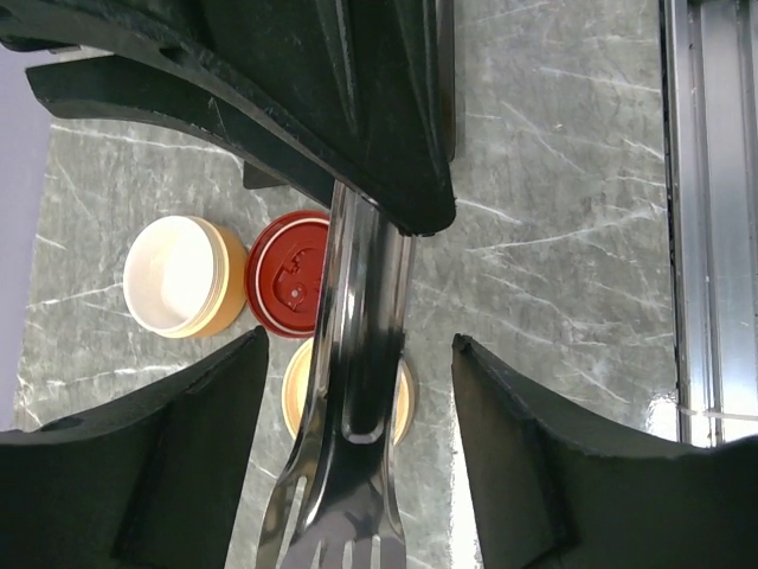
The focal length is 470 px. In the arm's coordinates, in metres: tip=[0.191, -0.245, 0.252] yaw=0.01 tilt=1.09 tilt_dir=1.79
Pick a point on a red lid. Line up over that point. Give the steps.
Red lid: pixel (290, 291)
Where the gripper would land: (359, 342)
Error right in the picture ≈ -0.176 m
Error up in the picture ≈ 0.061 m
Picture right, in the arm's axes = (cos(yaw), sin(yaw)) = (cos(0.01), sin(0.01)) = (1.000, 0.010)
Picture up, in the arm's axes = (-sin(yaw), cos(yaw)) = (-0.010, 1.000)
Move = error right × picture right + error up × picture up = -0.176 × (1.000, 0.010) + 0.061 × (-0.010, 1.000) = (-0.177, 0.059) m
Target = tip + move = (0.191, -0.245) + (-0.177, 0.059) = (0.014, -0.186) m
Distance to move = √((-0.177)² + 0.059²) = 0.187 m
Lined up before the move (within 0.02 m)? 0.187 ≥ 0.02, so no
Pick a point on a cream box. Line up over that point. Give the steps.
Cream box: pixel (178, 274)
Where the gripper would land: (359, 342)
Error right in the picture ≈ -0.297 m
Error up in the picture ≈ 0.081 m
Picture right, in the arm's axes = (cos(yaw), sin(yaw)) = (cos(0.01), sin(0.01)) = (1.000, 0.010)
Picture up, in the arm's axes = (-sin(yaw), cos(yaw)) = (-0.010, 1.000)
Move = error right × picture right + error up × picture up = -0.297 × (1.000, 0.010) + 0.081 × (-0.010, 1.000) = (-0.298, 0.078) m
Target = tip + move = (0.191, -0.245) + (-0.298, 0.078) = (-0.107, -0.167) m
Distance to move = √((-0.298)² + 0.078²) = 0.308 m
Lined up before the move (within 0.02 m)? 0.308 ≥ 0.02, so no
